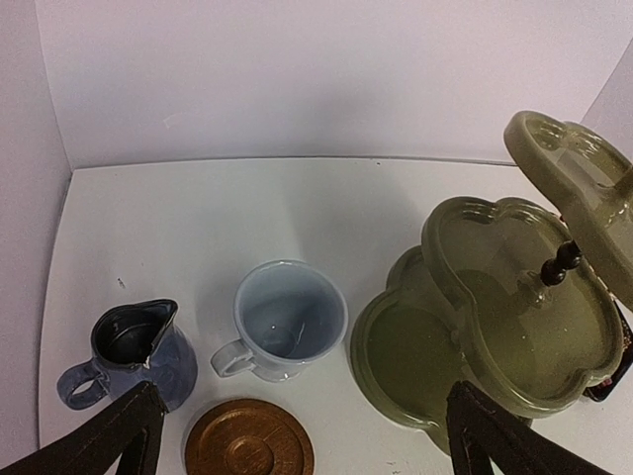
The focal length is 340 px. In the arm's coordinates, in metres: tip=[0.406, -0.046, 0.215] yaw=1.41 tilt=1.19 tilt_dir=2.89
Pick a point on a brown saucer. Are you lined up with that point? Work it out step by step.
Brown saucer: pixel (247, 435)
Where the gripper would land if lowered vertically: (254, 452)
Error right in the picture ≈ -0.007 m
Error up in the picture ≈ 0.015 m
Picture right, in the arm's axes = (cos(yaw), sin(yaw)) = (cos(1.41), sin(1.41)) = (0.160, 0.987)
Picture up, in the arm's axes = (-sin(yaw), cos(yaw)) = (-0.987, 0.160)
Move = error right × picture right + error up × picture up = -0.007 × (0.160, 0.987) + 0.015 × (-0.987, 0.160) = (-0.016, -0.005) m
Goal = tip + move = (0.406, -0.046) + (-0.016, -0.005) = (0.390, -0.051) m
Distance to move = √((-0.016)² + (-0.005)²) = 0.017 m
Lined up (within 0.02 m)? 0.017 < 0.02, so yes
